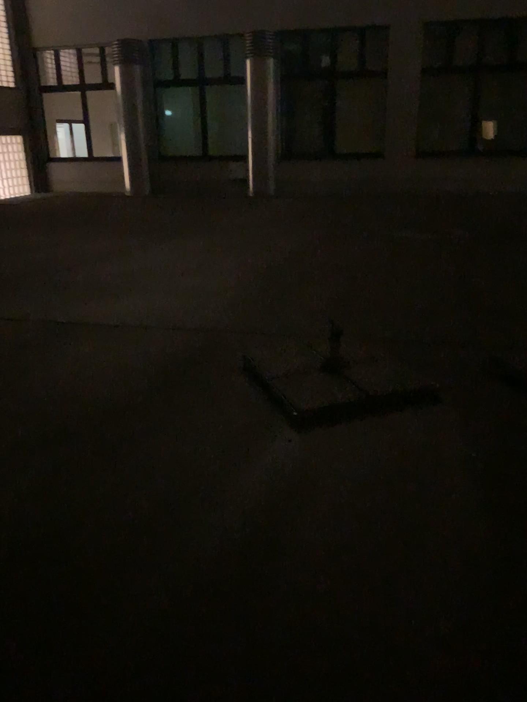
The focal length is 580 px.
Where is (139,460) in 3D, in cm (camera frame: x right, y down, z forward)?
(-56, 54, 268)

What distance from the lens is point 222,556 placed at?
2.07 m

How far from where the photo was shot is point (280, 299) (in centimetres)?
498

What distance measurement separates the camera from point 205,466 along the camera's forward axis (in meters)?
2.62

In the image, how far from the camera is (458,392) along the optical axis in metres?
3.24

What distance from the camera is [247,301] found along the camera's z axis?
16.2 feet

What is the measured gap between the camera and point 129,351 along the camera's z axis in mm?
3932

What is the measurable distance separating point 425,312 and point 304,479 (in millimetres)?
2495

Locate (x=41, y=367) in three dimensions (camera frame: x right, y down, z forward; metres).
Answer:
(-1.41, 0.15, 3.71)

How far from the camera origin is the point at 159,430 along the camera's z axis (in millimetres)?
2926

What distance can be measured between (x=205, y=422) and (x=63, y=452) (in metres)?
0.70

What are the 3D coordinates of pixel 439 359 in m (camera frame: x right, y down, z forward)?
(1.11, 0.10, 3.67)

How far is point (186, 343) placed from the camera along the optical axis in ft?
13.3

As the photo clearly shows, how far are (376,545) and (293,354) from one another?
5.42 ft

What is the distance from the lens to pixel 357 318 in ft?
14.6

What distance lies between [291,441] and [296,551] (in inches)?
30.3
